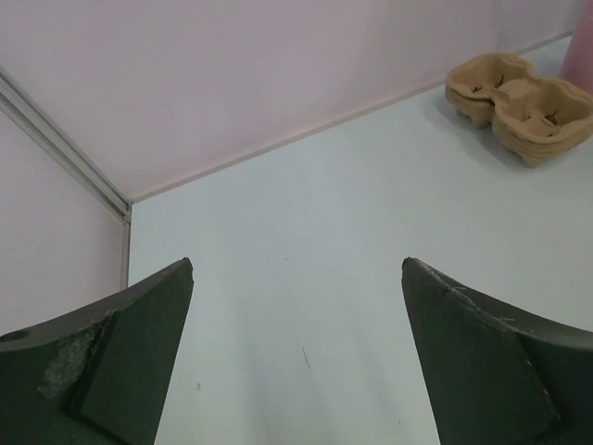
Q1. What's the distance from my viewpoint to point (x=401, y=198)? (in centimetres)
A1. Approximately 54.1 centimetres

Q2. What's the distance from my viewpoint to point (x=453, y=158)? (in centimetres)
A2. Approximately 56.0 centimetres

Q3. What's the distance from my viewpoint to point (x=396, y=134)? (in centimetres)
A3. Approximately 62.2 centimetres

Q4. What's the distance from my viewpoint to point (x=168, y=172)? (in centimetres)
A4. Approximately 69.1 centimetres

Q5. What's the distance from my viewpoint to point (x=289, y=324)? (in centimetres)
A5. Approximately 46.9 centimetres

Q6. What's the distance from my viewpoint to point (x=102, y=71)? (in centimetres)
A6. Approximately 53.1 centimetres

